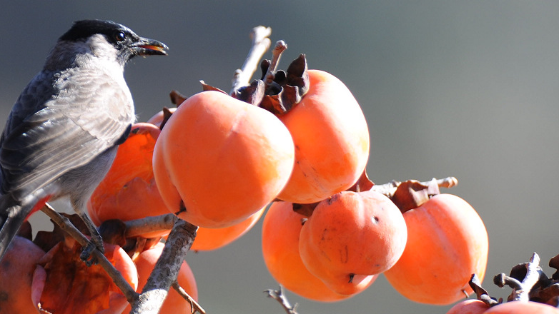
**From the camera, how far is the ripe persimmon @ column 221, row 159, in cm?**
41.9 cm

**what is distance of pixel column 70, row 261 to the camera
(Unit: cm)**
48.6 cm

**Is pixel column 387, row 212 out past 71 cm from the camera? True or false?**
false

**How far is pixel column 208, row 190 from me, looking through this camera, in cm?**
41.8 cm

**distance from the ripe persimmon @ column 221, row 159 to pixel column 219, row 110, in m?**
0.020 m

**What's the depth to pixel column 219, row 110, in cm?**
42.4 cm

